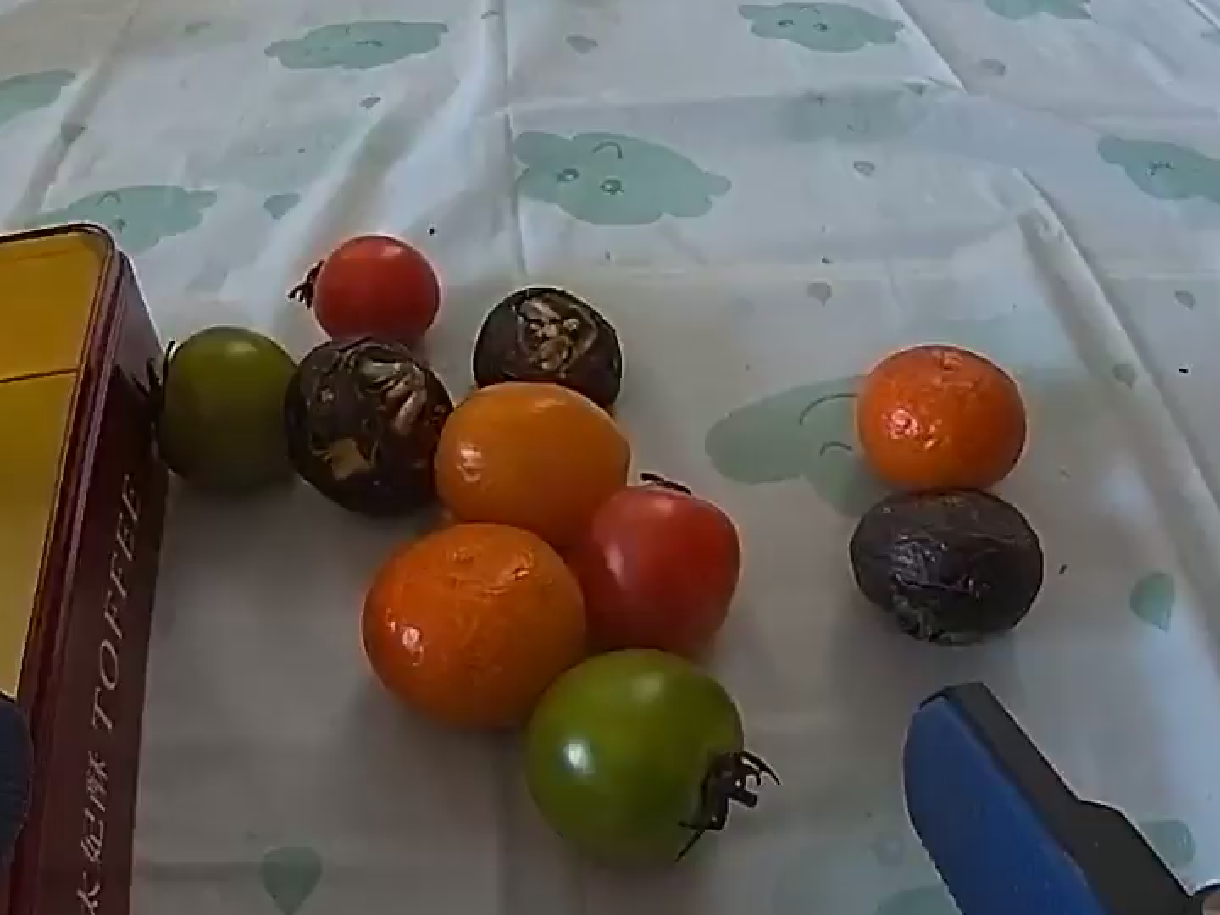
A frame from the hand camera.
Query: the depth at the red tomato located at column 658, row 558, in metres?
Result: 0.223 m
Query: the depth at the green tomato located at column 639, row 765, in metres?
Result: 0.186 m
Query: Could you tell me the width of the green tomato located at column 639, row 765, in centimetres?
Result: 4.3 cm
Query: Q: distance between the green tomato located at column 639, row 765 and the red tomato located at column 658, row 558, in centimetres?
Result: 5.1 cm
